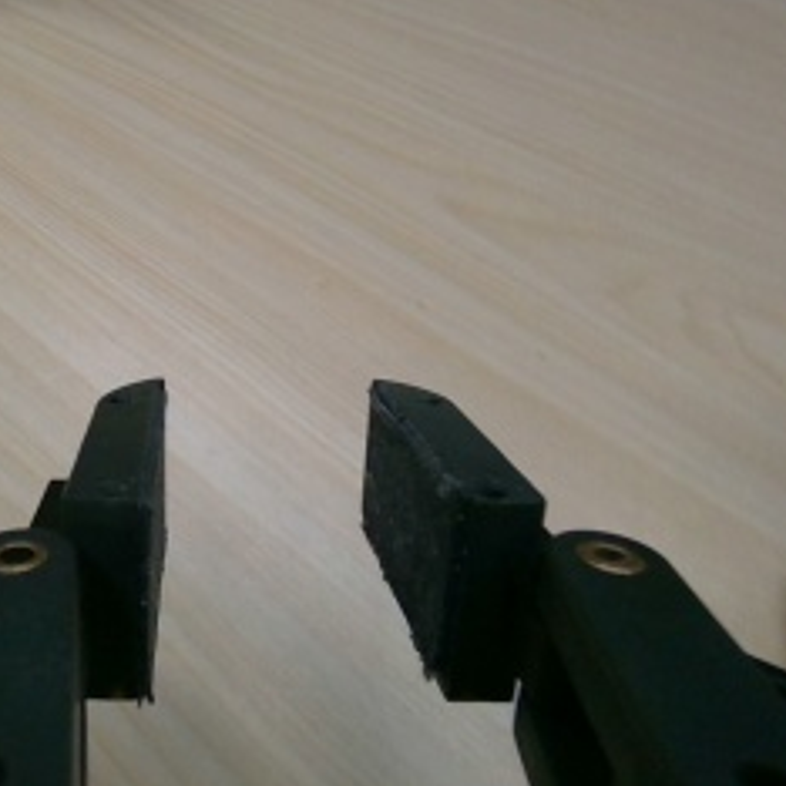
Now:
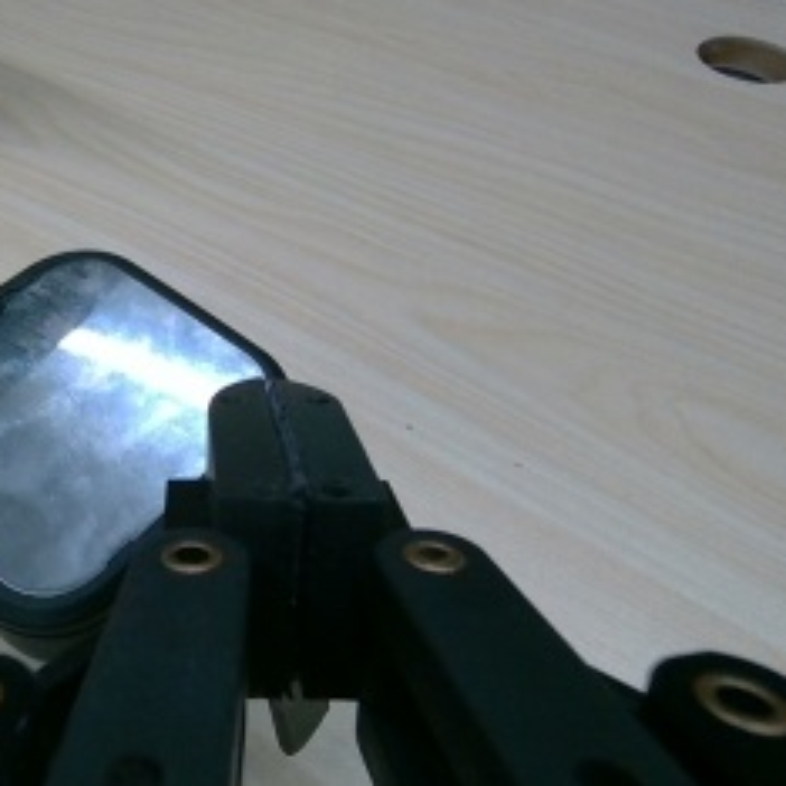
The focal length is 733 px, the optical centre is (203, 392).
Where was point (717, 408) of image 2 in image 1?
[778, 325]
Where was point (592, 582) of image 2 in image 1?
[615, 483]
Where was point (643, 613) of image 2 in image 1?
[672, 521]
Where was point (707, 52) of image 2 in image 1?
out of view
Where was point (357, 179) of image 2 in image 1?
[395, 70]
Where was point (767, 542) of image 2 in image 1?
out of view
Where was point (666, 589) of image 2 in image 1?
[702, 500]
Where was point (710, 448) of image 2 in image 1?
[767, 364]
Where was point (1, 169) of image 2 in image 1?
[11, 23]
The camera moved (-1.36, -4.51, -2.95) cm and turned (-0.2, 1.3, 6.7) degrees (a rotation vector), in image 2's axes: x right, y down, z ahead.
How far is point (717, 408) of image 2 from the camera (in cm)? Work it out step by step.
In image 1: (778, 325)
Lens distortion: small
Corrected for the turn = (778, 325) rotated by (0.2, -1.3, -6.7) degrees = (740, 259)
Disparity in y = 259 - 408 = -149 px
Pixels from centre = 259 - 392 = -133 px
Depth = (focal length · move down - pixels from centre · move ahead) / disparity = (733 · (-4.51) - (-133) · (-2.95)) / (-149) = (-3305.83 - 392.35) / (-149) = -3698.18 / (-149) = 24.8 cm
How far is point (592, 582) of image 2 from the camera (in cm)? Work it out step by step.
In image 1: (615, 483)
Lens distortion: small
Corrected for the turn = (615, 483) rotated by (0.2, -1.3, -6.7) degrees = (601, 432)
Disparity in y = 432 - 582 = -150 px
Pixels from centre = 432 - 392 = 40 px
Depth = (focal length · move down - pixels from centre · move ahead) / disparity = (733 · (-4.51) - 40 · (-2.95)) / (-150) = (-3305.83 - (-118)) / (-150) = -3187.83 / (-150) = 21.3 cm
